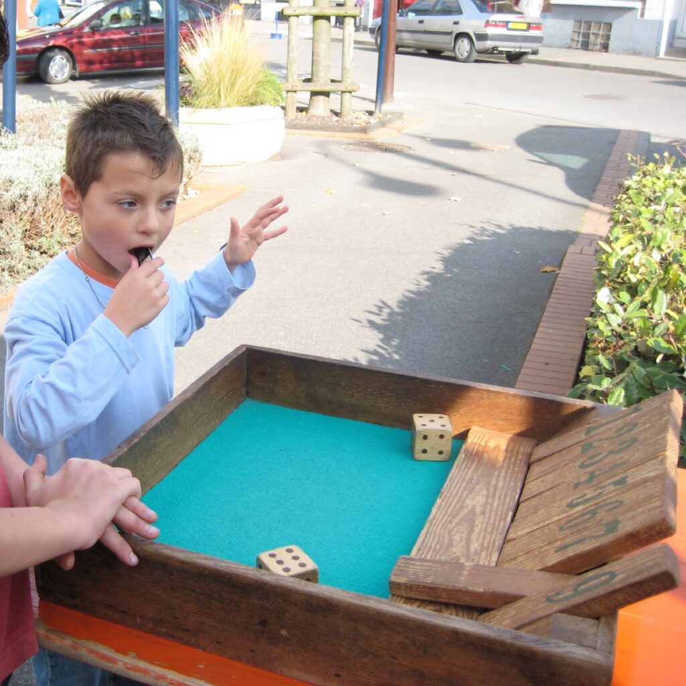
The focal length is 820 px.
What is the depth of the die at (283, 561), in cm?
149.7
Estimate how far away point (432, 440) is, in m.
2.039
